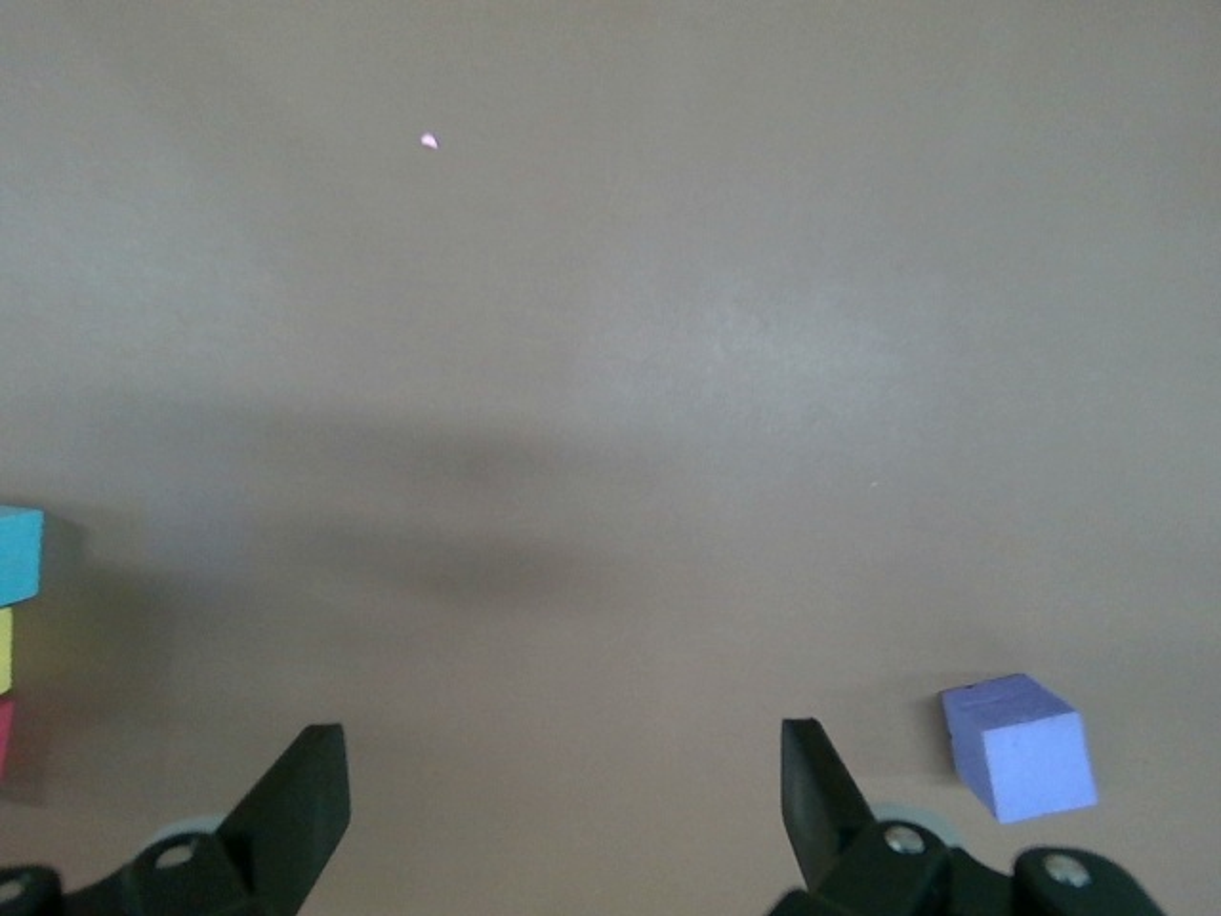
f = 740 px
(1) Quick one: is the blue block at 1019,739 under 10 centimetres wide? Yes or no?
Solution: yes
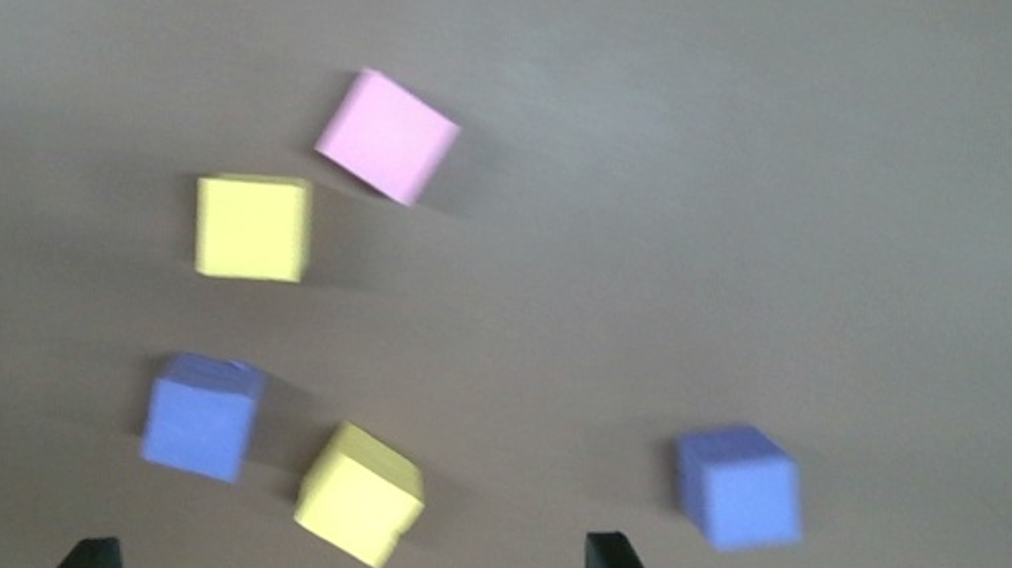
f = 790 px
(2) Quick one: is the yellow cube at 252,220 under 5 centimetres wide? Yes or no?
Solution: no
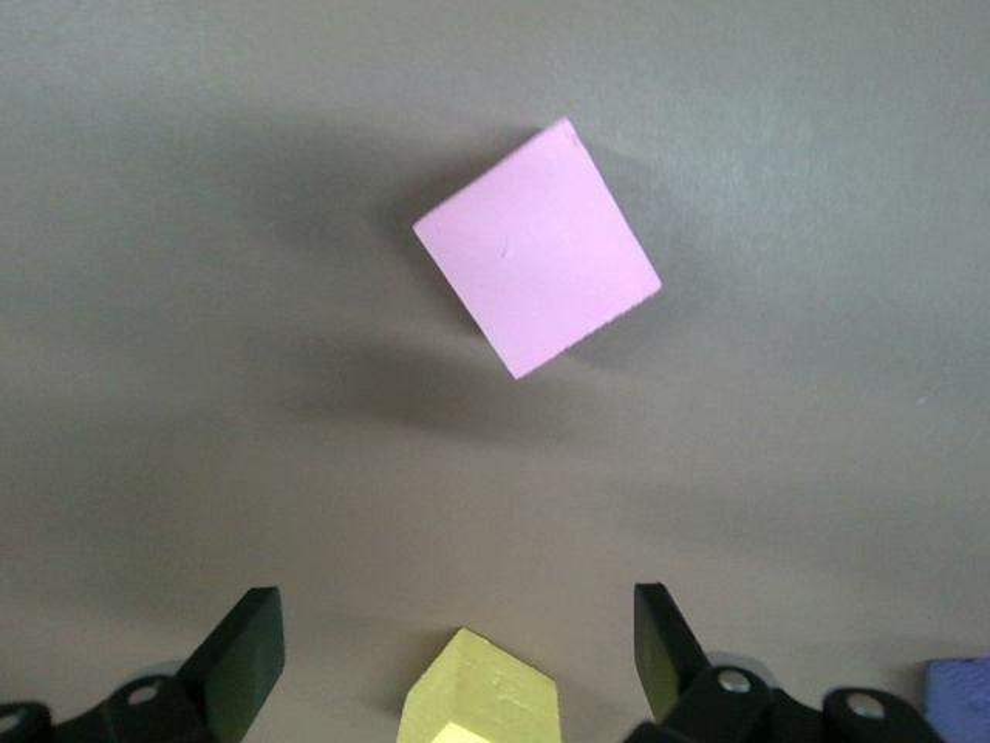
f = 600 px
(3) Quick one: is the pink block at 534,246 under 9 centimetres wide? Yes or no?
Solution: yes
